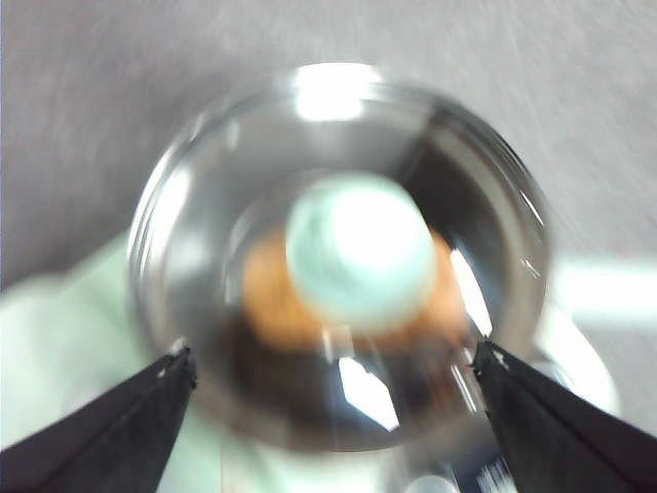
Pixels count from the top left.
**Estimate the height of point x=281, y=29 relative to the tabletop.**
0 millimetres

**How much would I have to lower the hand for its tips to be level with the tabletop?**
185 millimetres

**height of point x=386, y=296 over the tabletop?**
167 millimetres

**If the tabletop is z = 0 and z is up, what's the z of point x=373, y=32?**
0 millimetres

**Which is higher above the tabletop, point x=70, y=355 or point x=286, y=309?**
Point x=286, y=309

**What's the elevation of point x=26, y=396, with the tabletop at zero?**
88 millimetres

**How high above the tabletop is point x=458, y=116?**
138 millimetres

